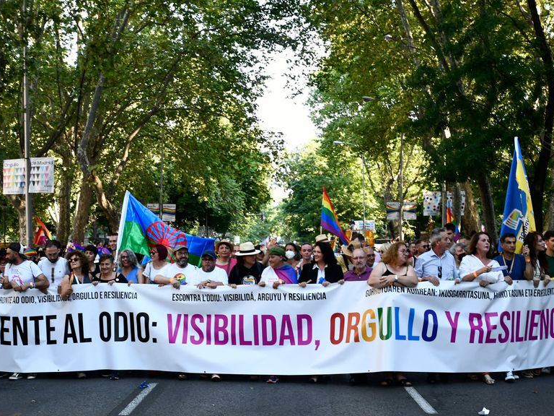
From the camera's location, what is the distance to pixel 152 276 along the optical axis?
1026 centimetres

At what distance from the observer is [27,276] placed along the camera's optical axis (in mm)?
10229

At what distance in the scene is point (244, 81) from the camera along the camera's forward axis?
28.2 metres

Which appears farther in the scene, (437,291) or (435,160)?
(435,160)

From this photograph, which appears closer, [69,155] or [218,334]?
[218,334]

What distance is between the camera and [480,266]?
9344 mm

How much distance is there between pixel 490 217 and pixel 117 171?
1637cm

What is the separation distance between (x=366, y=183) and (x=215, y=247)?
2070 inches

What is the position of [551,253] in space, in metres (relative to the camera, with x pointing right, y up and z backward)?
(3.21, -0.54, -9.90)

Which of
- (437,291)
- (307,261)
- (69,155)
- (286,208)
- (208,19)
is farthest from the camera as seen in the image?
(286,208)

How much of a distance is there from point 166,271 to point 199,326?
100 cm

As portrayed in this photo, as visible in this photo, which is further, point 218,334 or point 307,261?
point 307,261

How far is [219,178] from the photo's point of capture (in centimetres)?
3529

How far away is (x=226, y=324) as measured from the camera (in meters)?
9.53

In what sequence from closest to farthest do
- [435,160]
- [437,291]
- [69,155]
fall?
1. [437,291]
2. [435,160]
3. [69,155]

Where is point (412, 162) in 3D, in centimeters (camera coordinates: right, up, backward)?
(879, 298, -5503)

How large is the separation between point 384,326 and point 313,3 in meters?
17.7

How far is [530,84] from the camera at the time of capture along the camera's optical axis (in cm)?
1982

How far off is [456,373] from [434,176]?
1114cm

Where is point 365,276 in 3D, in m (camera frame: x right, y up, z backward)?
(1.03, -0.79, -9.83)

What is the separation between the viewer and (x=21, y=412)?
25.3 feet

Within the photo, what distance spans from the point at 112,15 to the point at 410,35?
9.13m

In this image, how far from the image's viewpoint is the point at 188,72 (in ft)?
96.9
